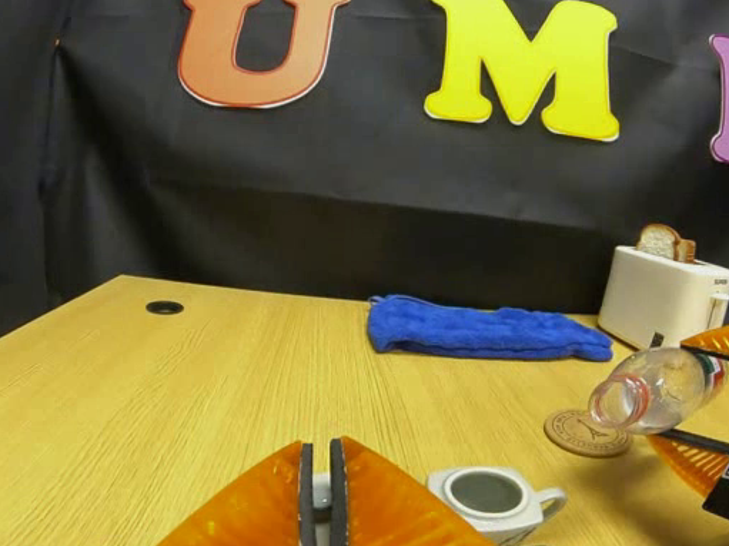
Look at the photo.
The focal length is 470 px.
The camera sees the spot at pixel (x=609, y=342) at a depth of 56.1 cm.
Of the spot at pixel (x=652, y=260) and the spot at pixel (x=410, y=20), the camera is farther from the spot at pixel (x=410, y=20).
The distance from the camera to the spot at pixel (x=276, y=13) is 69.8 cm.
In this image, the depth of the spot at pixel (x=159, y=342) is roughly 46.9 cm.
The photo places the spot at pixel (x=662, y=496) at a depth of 25.3 cm.
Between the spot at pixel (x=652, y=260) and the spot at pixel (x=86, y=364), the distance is 74.6 cm.
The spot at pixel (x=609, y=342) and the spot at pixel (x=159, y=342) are 57.8 cm apart.
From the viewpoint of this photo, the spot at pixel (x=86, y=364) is 38.2 cm away.
